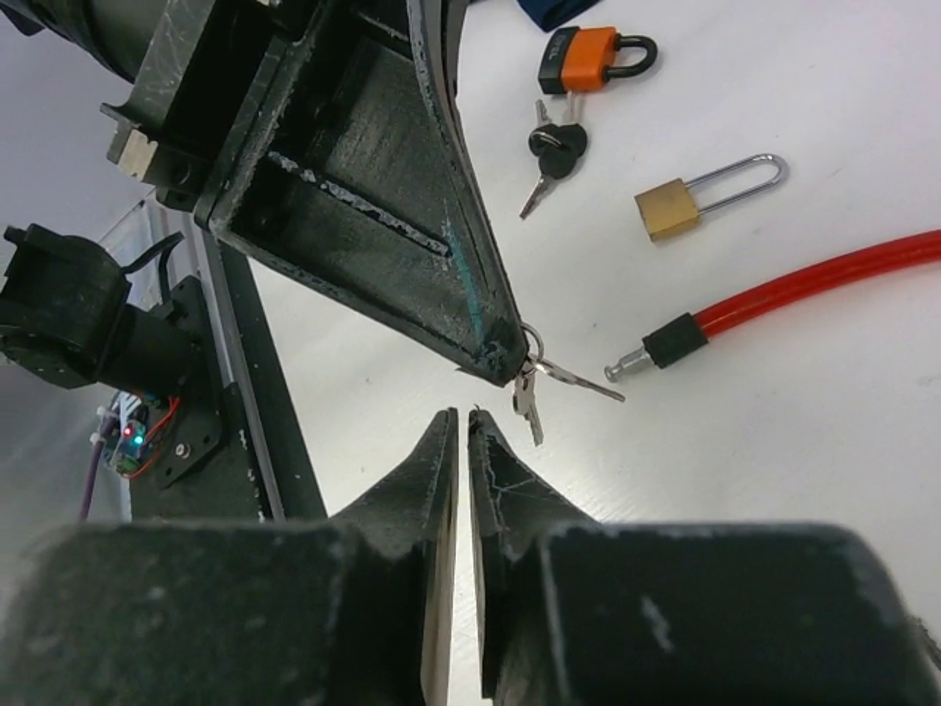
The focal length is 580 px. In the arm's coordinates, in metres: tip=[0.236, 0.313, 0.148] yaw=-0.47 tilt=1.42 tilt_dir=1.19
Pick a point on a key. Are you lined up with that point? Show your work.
Key: at (524, 389)
Going straight down, the gripper lands at: (611, 525)
Error right in the image ~ 0.017 m (as if seen from straight overhead; perspective puts the point's pixel left of the landing spot)
Error up in the image ~ 0.006 m
Image right, in the arm's axes = (cos(yaw), sin(yaw)) = (cos(-0.47), sin(-0.47)) = (0.892, -0.453)
Image up, in the arm's axes = (-sin(yaw), cos(yaw)) = (0.453, 0.892)
Move = error right * image right + error up * image up = 0.017 * (0.892, -0.453) + 0.006 * (0.453, 0.892) = (0.018, -0.002) m
New position = tip + move = (0.236, 0.313) + (0.018, -0.002) = (0.254, 0.311) m
Length of the move = sqrt(0.018**2 + (-0.002)**2) = 0.018 m
Lined up (within 0.02 m)? 0.018 < 0.02, so yes
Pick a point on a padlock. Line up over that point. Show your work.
Padlock: at (668, 206)
Going straight down, the gripper lands at: (611, 525)
Error right in the image ~ 0.054 m
Error up in the image ~ 0.153 m
Image right, in the arm's axes = (cos(yaw), sin(yaw)) = (cos(-0.47), sin(-0.47)) = (0.892, -0.453)
Image up, in the arm's axes = (-sin(yaw), cos(yaw)) = (0.453, 0.892)
Move = error right * image right + error up * image up = 0.054 * (0.892, -0.453) + 0.153 * (0.453, 0.892) = (0.117, 0.112) m
New position = tip + move = (0.236, 0.313) + (0.117, 0.112) = (0.353, 0.425) m
Length of the move = sqrt(0.117**2 + 0.112**2) = 0.162 m
Lined up already (within 0.02 m)? 0.162 >= 0.02, so no
